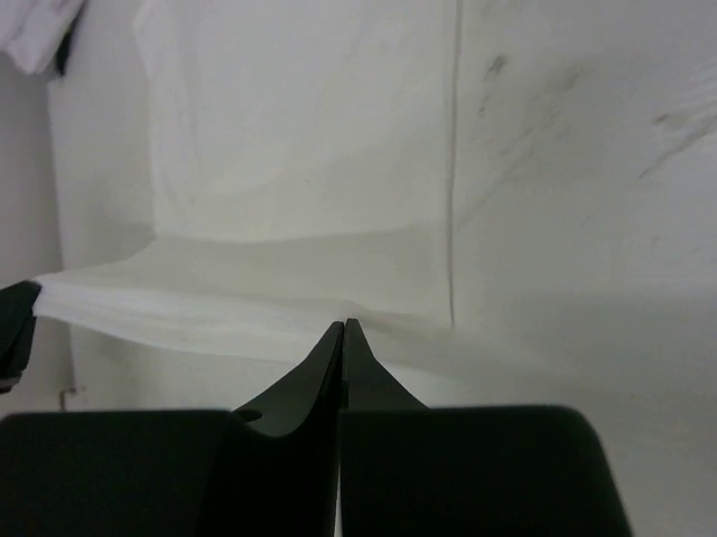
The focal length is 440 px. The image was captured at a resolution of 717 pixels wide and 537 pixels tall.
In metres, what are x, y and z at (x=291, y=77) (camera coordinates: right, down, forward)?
(-0.043, -0.122, 0.275)

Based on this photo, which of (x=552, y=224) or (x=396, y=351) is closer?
(x=552, y=224)

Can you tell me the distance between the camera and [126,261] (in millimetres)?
490

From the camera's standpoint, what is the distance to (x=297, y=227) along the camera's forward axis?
283 mm

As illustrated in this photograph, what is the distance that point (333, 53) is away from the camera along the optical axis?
0.816 feet

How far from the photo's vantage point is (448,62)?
0.655 feet

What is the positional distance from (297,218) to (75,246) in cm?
51.2

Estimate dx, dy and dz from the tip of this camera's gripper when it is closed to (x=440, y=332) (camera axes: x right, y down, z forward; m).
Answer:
(0.044, 0.010, 0.065)

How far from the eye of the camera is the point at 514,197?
18.4cm

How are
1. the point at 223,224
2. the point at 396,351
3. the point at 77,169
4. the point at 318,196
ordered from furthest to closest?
1. the point at 77,169
2. the point at 223,224
3. the point at 318,196
4. the point at 396,351

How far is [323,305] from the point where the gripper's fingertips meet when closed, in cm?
12.2

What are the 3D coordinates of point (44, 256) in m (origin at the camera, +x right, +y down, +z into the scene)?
(-0.517, -0.026, 0.712)

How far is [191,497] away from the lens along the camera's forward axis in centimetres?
3.0

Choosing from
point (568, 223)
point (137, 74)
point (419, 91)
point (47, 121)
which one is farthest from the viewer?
point (47, 121)

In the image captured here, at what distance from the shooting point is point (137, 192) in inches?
18.05

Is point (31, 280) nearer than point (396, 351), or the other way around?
point (396, 351)

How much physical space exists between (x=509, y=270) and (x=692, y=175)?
0.234ft

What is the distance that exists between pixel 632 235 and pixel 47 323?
2.730ft

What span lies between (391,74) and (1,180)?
0.731 m

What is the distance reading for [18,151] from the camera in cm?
68.9

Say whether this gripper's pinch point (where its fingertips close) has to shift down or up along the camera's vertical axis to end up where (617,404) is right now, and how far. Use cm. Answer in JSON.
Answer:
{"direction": "down", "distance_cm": 3.0}

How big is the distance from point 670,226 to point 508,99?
7.9cm

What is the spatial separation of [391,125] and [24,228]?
2.377ft

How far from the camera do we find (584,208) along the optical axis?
16.5 cm

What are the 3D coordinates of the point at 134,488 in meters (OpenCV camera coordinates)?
(-0.016, 0.015, 0.030)

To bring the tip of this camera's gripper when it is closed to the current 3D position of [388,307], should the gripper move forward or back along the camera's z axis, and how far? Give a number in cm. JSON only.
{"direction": "forward", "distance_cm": 8.7}
